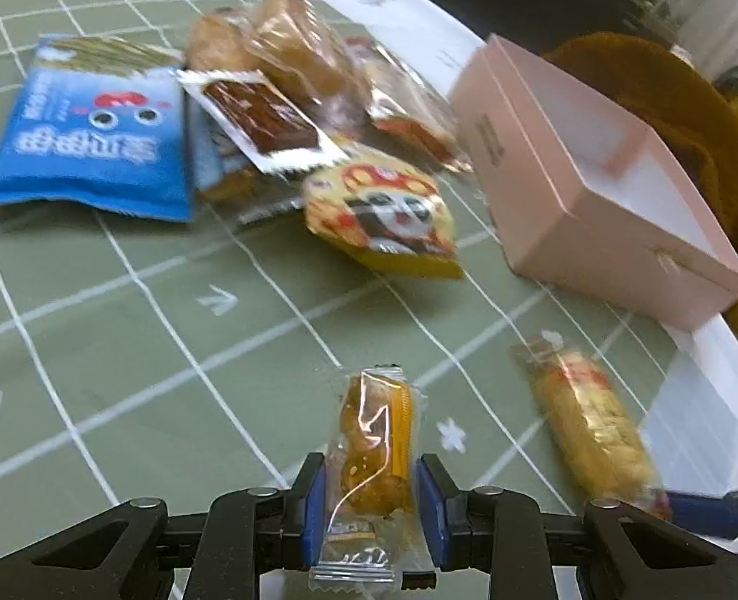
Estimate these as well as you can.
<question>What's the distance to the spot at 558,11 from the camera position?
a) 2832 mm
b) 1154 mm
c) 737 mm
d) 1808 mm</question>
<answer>d) 1808 mm</answer>
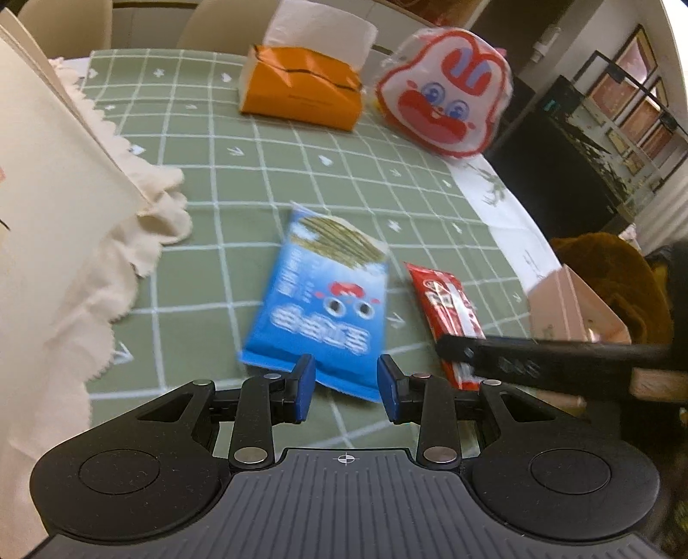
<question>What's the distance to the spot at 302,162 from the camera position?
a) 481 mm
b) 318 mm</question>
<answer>b) 318 mm</answer>
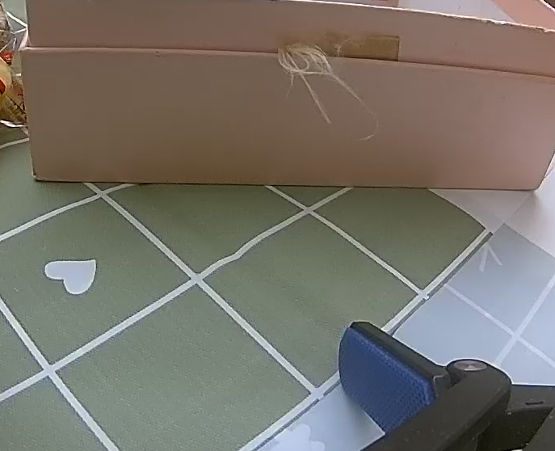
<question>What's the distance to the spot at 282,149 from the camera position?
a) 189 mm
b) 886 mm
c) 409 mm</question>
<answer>a) 189 mm</answer>
